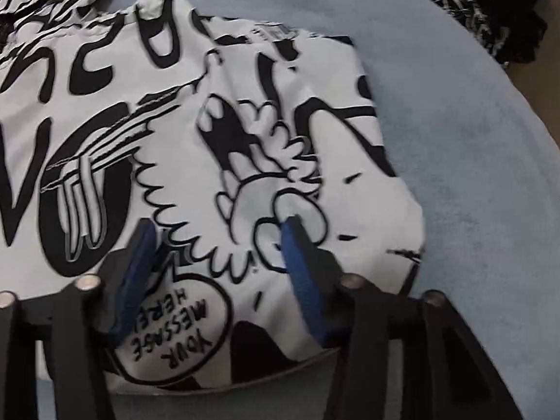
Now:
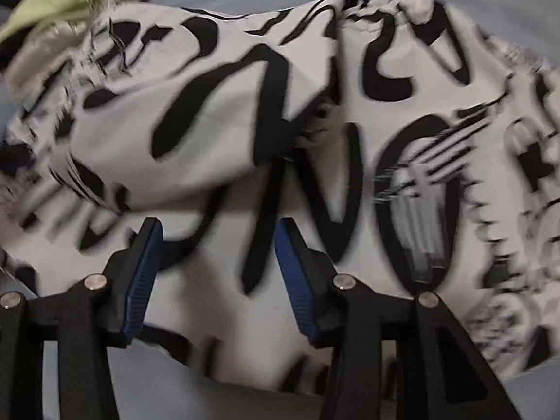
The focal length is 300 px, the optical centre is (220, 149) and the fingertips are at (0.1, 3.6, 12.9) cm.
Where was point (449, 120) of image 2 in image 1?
[132, 106]
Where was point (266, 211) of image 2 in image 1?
out of view
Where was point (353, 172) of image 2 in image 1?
[33, 164]
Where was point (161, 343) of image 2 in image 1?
out of view
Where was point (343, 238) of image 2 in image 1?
[15, 224]
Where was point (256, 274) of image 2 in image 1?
out of view
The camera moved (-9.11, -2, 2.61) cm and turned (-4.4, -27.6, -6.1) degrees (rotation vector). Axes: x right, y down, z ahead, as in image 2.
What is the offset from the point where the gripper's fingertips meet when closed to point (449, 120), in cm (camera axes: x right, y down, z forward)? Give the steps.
In image 1: (132, 106)
Lens distortion: too large to triangulate
Estimated depth ≈ 12.0 cm
Right of the camera ≈ 11.8 cm
Down from the camera ≈ -1.5 cm
Offset = (right, down, depth) - fingertips = (11.8, -1.5, 12.0) - (0.1, 3.6, 12.9) = (11.7, -5.1, -0.9) cm
Between the fingers? no
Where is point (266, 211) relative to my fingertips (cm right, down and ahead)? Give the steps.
In image 1: out of view, so can't triangulate
Estimated depth ≈ 13.5 cm
Right of the camera = (x - centre x) * depth / focal length = (266 - 220) * 13.5 / 300 = 2.1 cm
Down from the camera = (y - centre y) * depth / focal length = (211 - 149) * 13.5 / 300 = 2.8 cm
Offset = (right, down, depth) - fingertips = (2.1, 2.8, 13.5) - (0.1, 3.6, 12.9) = (2.0, -0.8, 0.6) cm
Between the fingers? maybe
